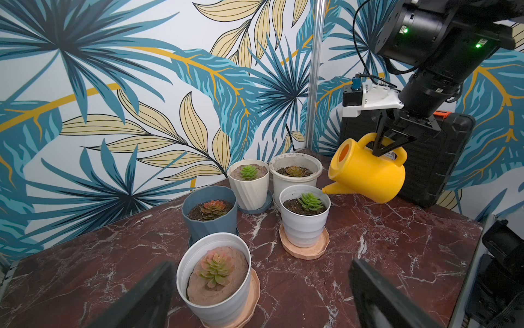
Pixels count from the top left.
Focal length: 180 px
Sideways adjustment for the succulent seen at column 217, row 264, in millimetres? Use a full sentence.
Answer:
The lateral offset of the succulent seen at column 217, row 264 from the gripper fingertips is 81mm left.
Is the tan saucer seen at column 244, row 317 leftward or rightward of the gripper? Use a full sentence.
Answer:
Measured against the claw, the tan saucer seen at column 244, row 317 lies left.
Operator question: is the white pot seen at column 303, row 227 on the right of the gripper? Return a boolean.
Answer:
true
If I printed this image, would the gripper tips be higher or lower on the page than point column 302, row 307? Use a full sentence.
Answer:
In the image, the gripper tips appear higher than point column 302, row 307.
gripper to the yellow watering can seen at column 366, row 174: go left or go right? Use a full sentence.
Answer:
With respect to the fingers, the yellow watering can seen at column 366, row 174 is located on the right.
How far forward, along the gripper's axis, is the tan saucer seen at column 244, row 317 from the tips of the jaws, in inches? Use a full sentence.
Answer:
Along where the gripper points, the separation between its tips and the tan saucer seen at column 244, row 317 is 5.1in.
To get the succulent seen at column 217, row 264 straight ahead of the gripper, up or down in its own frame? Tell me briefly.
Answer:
Move the gripper down.
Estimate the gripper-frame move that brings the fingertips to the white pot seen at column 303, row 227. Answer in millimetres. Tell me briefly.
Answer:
Move the gripper 98mm right, 237mm down and 264mm forward.
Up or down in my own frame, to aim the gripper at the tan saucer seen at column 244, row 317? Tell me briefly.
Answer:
It's down in the gripper's frame.
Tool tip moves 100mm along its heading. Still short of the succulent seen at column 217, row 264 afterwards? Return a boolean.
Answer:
true
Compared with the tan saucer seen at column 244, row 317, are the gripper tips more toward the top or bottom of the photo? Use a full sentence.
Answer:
The gripper tips are closer to the top edge than the tan saucer seen at column 244, row 317.
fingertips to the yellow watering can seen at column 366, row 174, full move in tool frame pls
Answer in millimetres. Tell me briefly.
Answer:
Shift 211mm right, 99mm down and 258mm forward.
